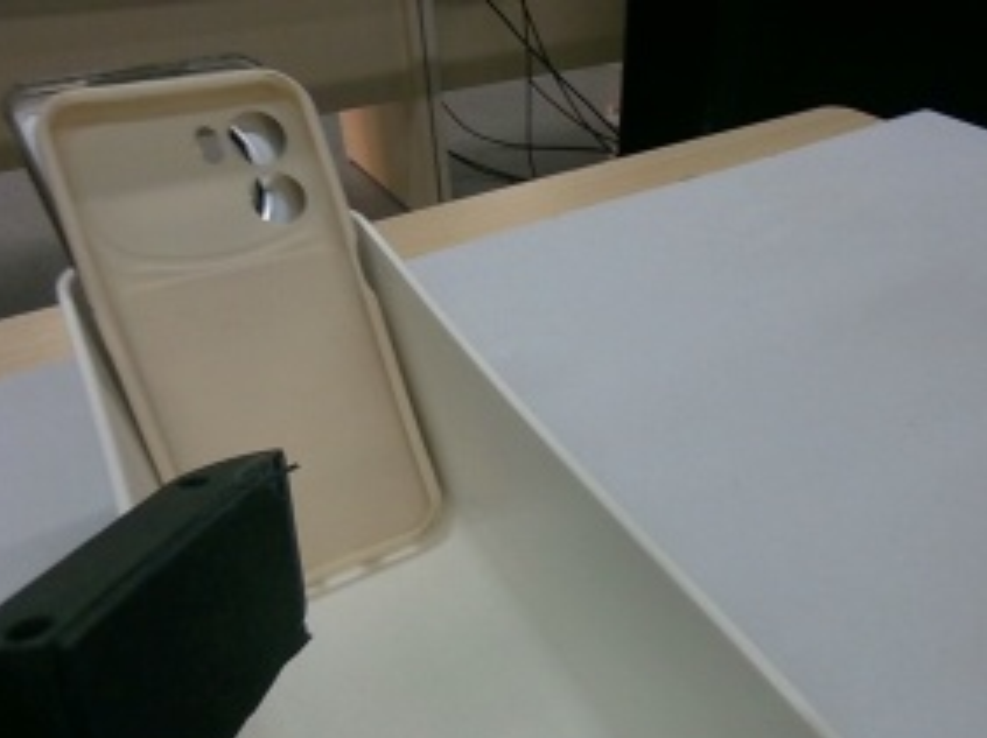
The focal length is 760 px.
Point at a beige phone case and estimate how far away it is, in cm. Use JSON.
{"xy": [183, 159], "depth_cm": 24.6}
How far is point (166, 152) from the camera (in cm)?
24.3
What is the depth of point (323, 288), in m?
0.27
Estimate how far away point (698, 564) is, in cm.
27.8
